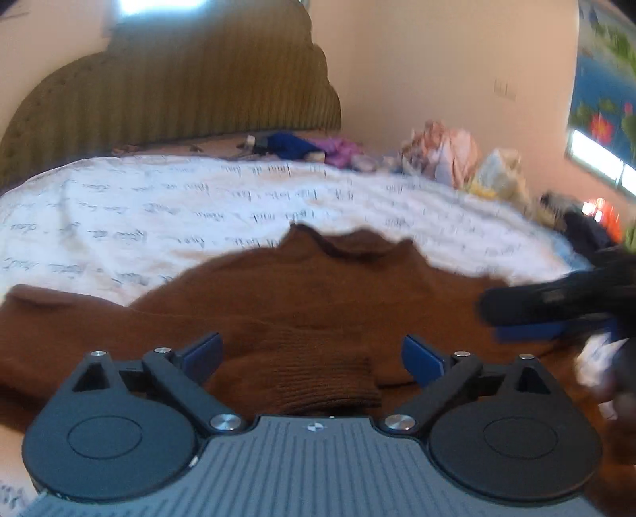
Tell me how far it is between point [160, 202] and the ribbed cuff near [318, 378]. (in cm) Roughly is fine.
30cm.
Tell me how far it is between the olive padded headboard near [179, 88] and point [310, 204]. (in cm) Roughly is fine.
82cm.
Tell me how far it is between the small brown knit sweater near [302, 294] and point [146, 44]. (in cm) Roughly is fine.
97cm.
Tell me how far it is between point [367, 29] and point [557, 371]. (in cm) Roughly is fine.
251cm.
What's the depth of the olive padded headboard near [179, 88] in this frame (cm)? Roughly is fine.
83cm.
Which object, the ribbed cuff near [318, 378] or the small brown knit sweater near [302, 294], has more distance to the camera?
The small brown knit sweater.
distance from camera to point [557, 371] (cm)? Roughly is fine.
21cm.
